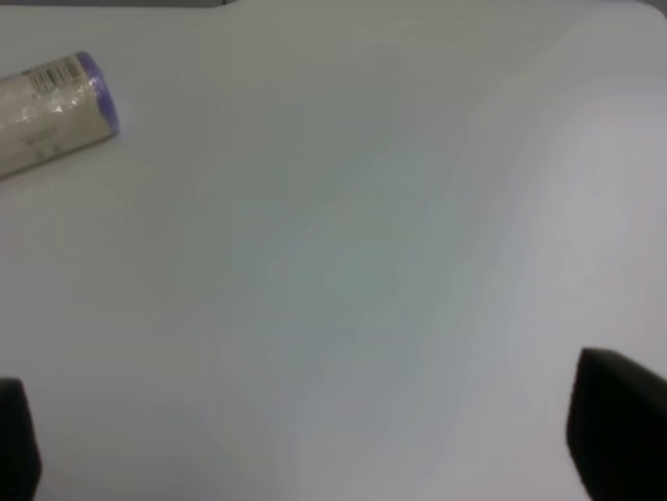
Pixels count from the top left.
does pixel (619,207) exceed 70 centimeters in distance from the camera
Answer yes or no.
no
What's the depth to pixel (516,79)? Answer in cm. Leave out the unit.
55.1
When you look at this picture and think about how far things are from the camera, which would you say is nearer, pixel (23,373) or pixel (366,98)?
pixel (23,373)
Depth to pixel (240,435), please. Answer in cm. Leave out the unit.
37.8
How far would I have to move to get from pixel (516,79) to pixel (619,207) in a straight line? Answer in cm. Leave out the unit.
15.0
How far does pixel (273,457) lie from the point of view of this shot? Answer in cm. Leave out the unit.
37.1
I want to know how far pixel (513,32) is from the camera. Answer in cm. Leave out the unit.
58.6
